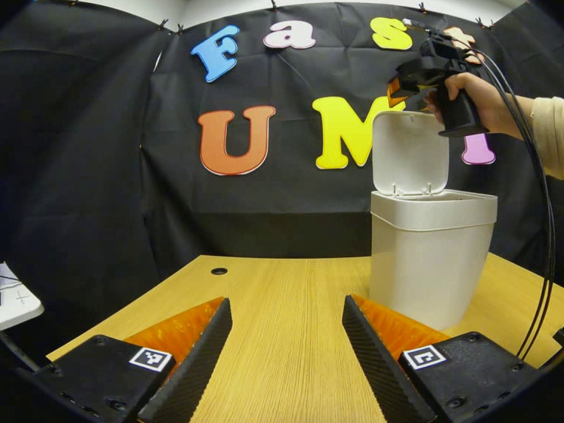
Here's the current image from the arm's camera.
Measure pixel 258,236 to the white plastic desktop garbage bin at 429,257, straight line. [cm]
approximately 59cm
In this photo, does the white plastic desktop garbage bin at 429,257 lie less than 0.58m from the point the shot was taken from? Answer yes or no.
yes
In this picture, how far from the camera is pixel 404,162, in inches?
approximately 16in
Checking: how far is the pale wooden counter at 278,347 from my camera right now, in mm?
approximately 342mm
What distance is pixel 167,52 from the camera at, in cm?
approximately 74cm
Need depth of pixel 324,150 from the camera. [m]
approximately 0.75m
